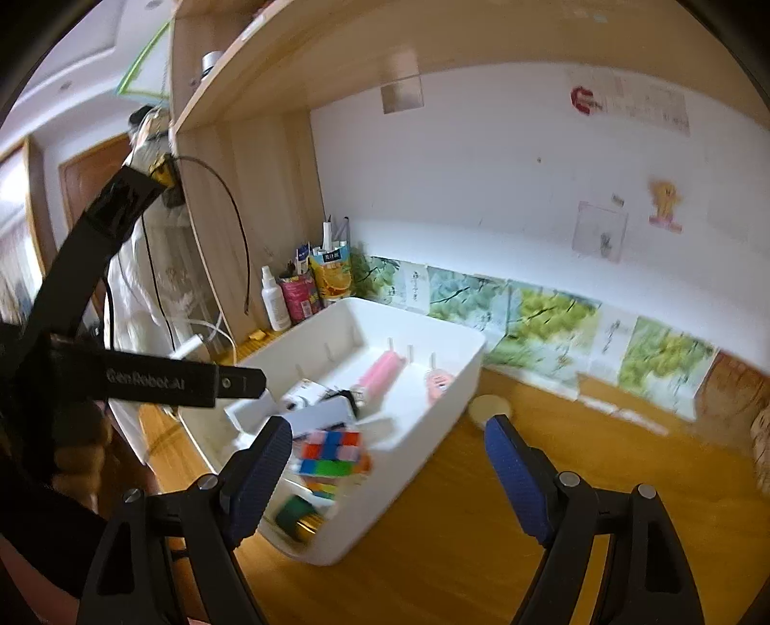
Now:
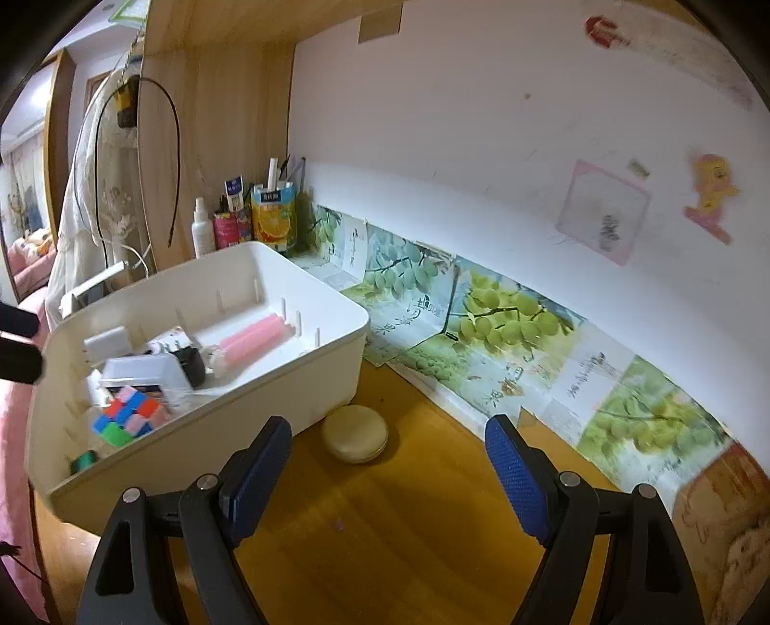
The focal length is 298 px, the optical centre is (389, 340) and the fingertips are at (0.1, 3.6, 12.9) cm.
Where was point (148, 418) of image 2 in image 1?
[356, 445]
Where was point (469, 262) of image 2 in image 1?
[518, 282]
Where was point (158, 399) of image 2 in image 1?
[352, 431]
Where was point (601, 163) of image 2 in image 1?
[593, 201]
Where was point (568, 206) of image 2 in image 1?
[577, 234]
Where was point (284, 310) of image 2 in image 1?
[391, 347]
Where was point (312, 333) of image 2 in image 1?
[426, 358]
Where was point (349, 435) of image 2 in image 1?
[489, 413]
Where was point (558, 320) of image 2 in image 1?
[584, 308]
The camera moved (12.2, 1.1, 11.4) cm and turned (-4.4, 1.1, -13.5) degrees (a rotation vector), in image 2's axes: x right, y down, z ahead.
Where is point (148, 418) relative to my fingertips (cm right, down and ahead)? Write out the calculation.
In image 1: (356, 445)
Lens distortion: too large to triangulate
Estimated depth ≈ 16.0 cm
Right of the camera ≈ -17.8 cm
Down from the camera ≈ 5.8 cm
Offset = (right, down, depth) - fingertips = (-17.8, 5.8, 16.0) - (0.1, 3.6, 12.9) = (-17.9, 2.2, 3.1) cm
Between the fingers? no
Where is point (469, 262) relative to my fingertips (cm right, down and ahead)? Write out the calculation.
In image 1: (518, 282)
Lens distortion: too large to triangulate
Estimated depth ≈ 30.3 cm
Right of the camera ≈ 8.5 cm
Down from the camera ≈ -8.3 cm
Offset = (right, down, depth) - fingertips = (8.5, -8.3, 30.3) - (0.1, 3.6, 12.9) = (8.4, -11.9, 17.4) cm
Between the fingers? no
